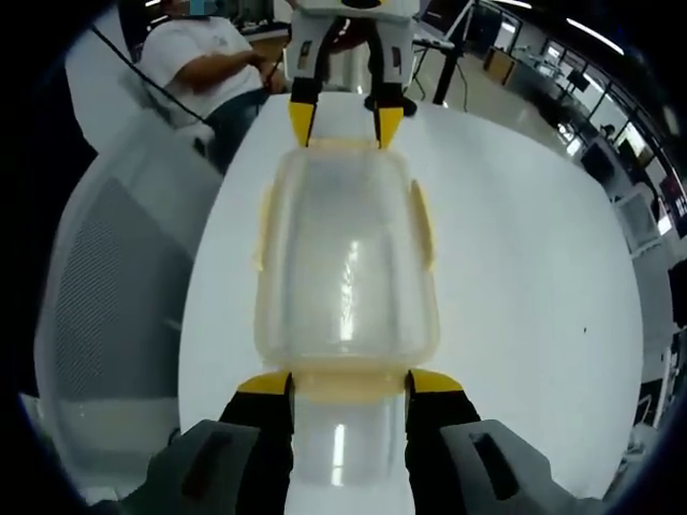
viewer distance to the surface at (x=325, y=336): 16.0 centimetres.
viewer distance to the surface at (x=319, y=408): 18.4 centimetres.
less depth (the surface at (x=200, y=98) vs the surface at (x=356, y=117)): The surface at (x=356, y=117).
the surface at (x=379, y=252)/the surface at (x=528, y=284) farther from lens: The surface at (x=528, y=284).
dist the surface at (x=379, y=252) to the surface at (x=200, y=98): 73.2 centimetres.
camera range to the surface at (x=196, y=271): 22.7 centimetres.
